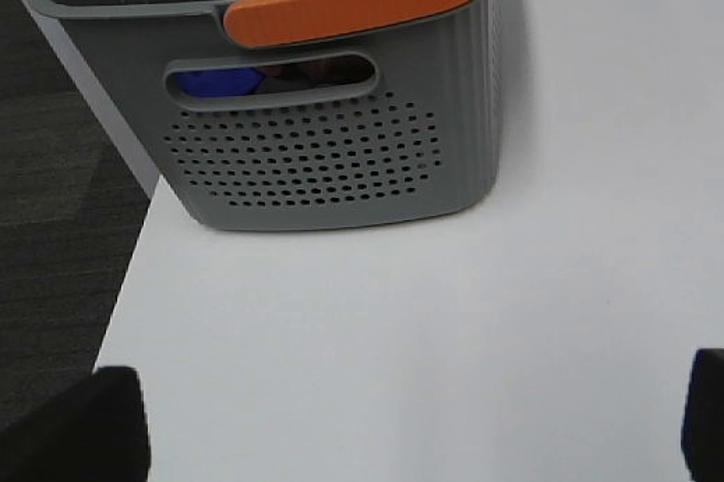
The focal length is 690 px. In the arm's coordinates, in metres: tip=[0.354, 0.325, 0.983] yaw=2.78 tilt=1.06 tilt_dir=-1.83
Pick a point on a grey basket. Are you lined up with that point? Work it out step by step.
Grey basket: pixel (399, 145)
Going straight down, the gripper lands: below the image
Gap right in the image ~ -0.032 m
Gap up in the image ~ 0.255 m
Image right, in the arm's axes = (cos(yaw), sin(yaw)) = (cos(2.78), sin(2.78)) = (-0.935, 0.354)
Image up, in the arm's axes = (-sin(yaw), cos(yaw)) = (-0.354, -0.935)
Move = gap right * image right + gap up * image up = -0.032 * (-0.935, 0.354) + 0.255 * (-0.354, -0.935) = (-0.060, -0.250) m
Goal = tip + move = (0.354, 0.325) + (-0.060, -0.250) = (0.294, 0.075) m
Distance to move = sqrt((-0.060)**2 + (-0.250)**2) = 0.257 m
Lined up (within 0.02 m)? 0.257 >= 0.02, so no
